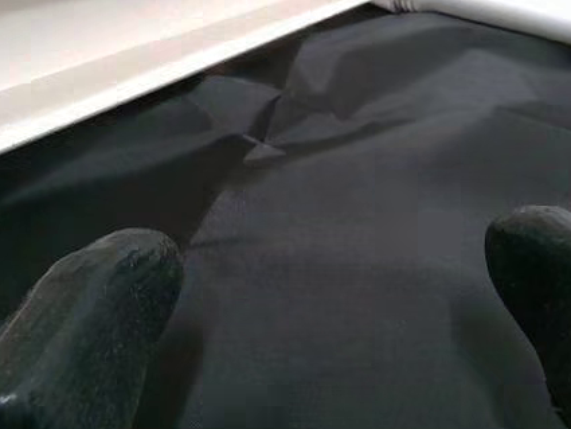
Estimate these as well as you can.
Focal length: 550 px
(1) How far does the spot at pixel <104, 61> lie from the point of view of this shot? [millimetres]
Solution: 213 millimetres.
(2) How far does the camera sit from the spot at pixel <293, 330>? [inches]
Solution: 5.7 inches.
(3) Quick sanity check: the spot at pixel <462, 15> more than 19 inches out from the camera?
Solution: No.
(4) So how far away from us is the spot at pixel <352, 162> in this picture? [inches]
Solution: 8.5 inches.
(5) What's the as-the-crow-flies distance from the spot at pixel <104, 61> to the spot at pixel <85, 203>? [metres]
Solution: 0.062 metres.
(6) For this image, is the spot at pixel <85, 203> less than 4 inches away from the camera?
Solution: No.
